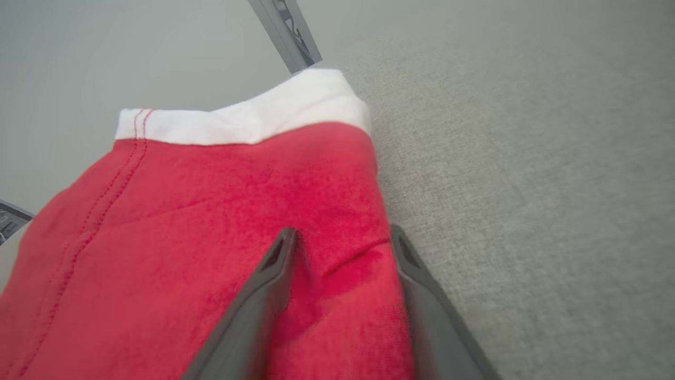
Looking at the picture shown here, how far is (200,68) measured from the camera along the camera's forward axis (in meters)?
0.503

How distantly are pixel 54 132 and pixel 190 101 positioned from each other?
36.1cm

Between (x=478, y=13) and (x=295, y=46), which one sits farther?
(x=295, y=46)

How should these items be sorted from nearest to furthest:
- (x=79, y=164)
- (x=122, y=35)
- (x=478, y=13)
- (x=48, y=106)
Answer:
(x=478, y=13) → (x=122, y=35) → (x=48, y=106) → (x=79, y=164)

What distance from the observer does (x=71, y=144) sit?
2.033ft

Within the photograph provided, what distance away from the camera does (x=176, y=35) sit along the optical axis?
0.454 metres

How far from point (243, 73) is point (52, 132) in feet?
1.640

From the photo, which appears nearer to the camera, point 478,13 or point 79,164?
point 478,13

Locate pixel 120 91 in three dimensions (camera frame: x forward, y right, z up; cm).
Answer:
(52.6, -44.8, 24.8)

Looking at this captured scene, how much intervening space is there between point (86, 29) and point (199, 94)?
0.204 m

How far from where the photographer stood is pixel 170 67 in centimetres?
49.7

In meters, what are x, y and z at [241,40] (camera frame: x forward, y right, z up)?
(0.469, -0.174, 0.310)

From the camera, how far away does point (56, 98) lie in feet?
1.725

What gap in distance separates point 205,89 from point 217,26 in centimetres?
12.7

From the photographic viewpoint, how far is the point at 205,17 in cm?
43.6

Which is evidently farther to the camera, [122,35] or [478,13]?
[122,35]

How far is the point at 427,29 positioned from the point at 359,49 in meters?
0.056

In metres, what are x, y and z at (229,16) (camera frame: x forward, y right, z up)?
(0.438, -0.184, 0.334)

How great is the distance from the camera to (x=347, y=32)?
0.474m

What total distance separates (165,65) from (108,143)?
286 mm

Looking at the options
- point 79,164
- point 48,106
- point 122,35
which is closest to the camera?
point 122,35

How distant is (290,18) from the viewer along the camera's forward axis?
45.2cm

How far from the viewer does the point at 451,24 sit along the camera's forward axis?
0.597ft
